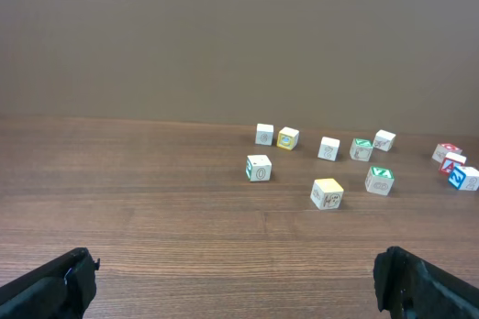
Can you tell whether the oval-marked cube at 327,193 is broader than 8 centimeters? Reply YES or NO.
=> NO
